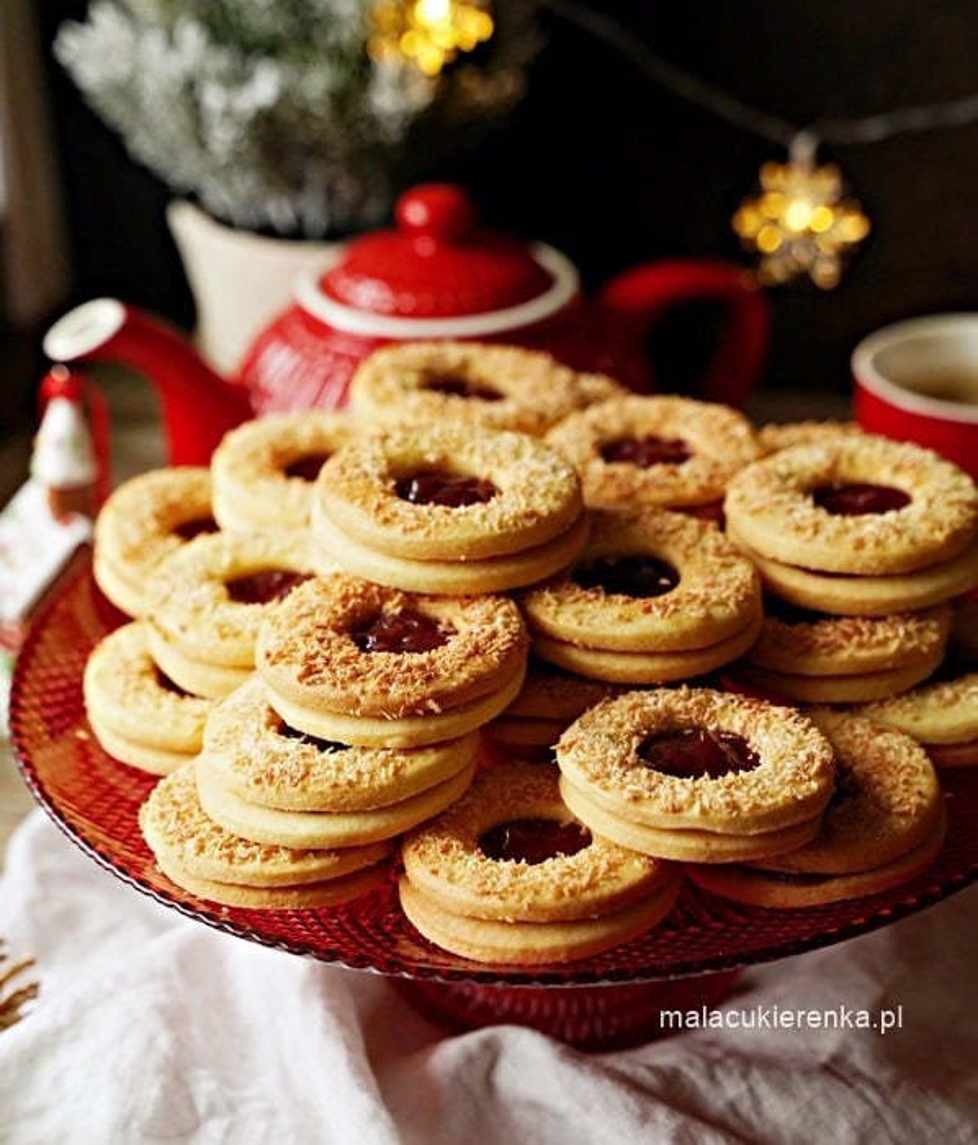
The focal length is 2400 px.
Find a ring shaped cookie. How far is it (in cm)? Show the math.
Location: (532, 933)
Endpoints: (417, 929), (672, 907)
Size in the image = √((672 - 417)² + (929 - 907)²) = 256 px
True size ≈ 6.2 cm
Depth = focal length · true size / size in the image = 2400 · 6.2 / 256 = 58.1 cm
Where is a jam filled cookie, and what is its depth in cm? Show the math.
Location: (527, 875)
Endpoints: (403, 853), (674, 902)
Size in the image = √((674 - 403)² + (902 - 853)²) = 275 px
True size ≈ 6.7 cm
Depth = focal length · true size / size in the image = 2400 · 6.7 / 275 = 58.5 cm
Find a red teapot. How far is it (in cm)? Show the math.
Location: (422, 306)
Endpoints: (49, 355), (761, 291)
Size in the image = √((761 - 49)² + (355 - 291)²) = 715 px
True size ≈ 24.2 cm
Depth = focal length · true size / size in the image = 2400 · 24.2 / 715 = 81.2 cm
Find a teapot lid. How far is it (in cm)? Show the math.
Location: (440, 265)
Endpoints: (332, 265), (571, 269)
Size in the image = √((571 - 332)² + (269 - 265)²) = 239 px
True size ≈ 8.1 cm
Depth = focal length · true size / size in the image = 2400 · 8.1 / 239 = 81.3 cm
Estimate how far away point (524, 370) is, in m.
0.73
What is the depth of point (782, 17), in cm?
91.3
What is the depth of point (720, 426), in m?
0.69
